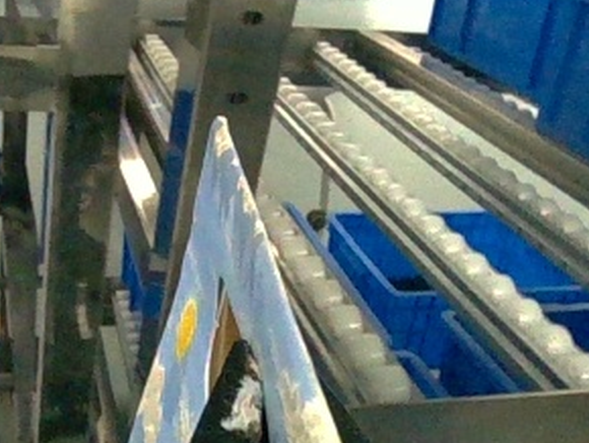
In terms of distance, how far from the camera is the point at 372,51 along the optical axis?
4.510 ft

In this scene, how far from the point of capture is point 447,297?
735 millimetres

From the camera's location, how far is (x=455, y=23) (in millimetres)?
1342

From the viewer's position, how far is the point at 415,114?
43.98 inches

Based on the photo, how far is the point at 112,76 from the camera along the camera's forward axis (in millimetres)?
425

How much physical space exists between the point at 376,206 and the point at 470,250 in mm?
130

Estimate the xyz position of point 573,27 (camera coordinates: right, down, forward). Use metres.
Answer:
(0.311, -0.220, 0.956)

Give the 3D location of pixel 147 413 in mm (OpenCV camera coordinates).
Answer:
(-43, 56, 237)

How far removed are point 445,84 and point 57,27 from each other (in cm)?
84.4

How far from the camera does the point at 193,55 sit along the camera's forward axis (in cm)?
47.3

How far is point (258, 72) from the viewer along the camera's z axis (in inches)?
18.47

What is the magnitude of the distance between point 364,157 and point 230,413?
856 mm

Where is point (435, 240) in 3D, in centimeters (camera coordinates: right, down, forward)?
(12.5, 1.7, 76.3)

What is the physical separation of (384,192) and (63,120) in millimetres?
472

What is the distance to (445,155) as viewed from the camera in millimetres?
1012

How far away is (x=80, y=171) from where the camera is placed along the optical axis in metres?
0.454
